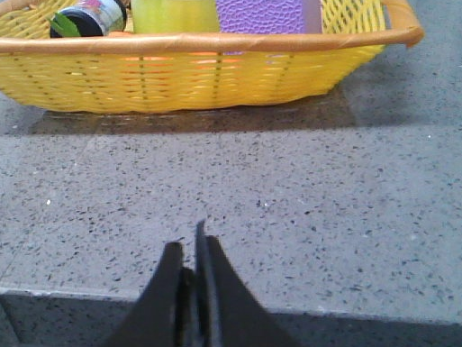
Operator: Which way should you move, and how far in each direction, so you point directly at the tape? No need to be exact.
Robot: 1 in left and 2 in up.
Operator: to point at the small can how must the gripper move in left right and up down
No need to be exact.
Robot: Roughly 3 in left and 2 in up.
Operator: What's the lateral misalignment of the purple block relative to the jaws? No need to be exact.
Robot: Approximately 2 in right.
Operator: Report the distance the purple block lies ahead of the fingertips along the gripper's heading. No need to be exact.
Robot: About 8 in, forward only.
Operator: how far till the fingertips are even with the tape
No need to be exact.
Robot: Approx. 11 in.
Operator: Next target the yellow basket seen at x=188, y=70: what gripper-frame move gets the fingertips there? No need to be exact.
Robot: 0 in left, 1 in up and 7 in forward in the hand's frame.
